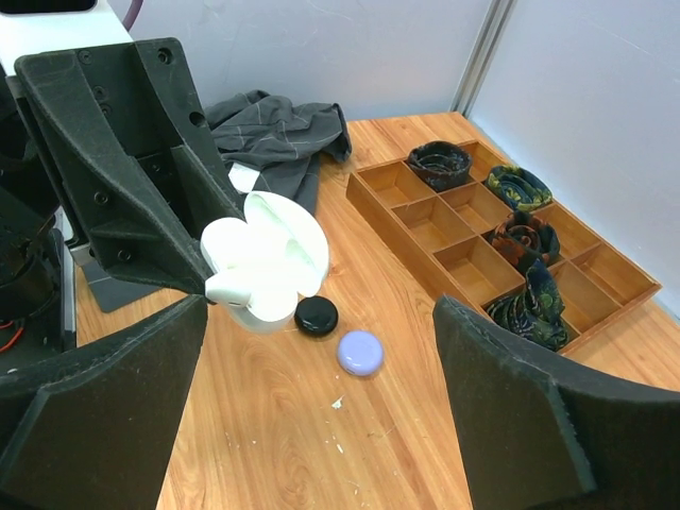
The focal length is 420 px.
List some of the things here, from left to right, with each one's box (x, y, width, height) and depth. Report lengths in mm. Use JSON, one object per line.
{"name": "dark gray cloth", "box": [206, 90, 146, 124], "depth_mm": 596}
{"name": "wooden compartment box", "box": [347, 139, 313, 214], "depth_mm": 585}
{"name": "rolled patterned cloth", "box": [407, 140, 65, 52], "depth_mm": 623}
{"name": "rolled patterned cloth", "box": [484, 165, 68, 46], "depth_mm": 628}
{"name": "rolled patterned cloth", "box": [487, 260, 81, 91], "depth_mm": 436}
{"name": "rolled patterned cloth", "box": [489, 211, 71, 64], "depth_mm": 541}

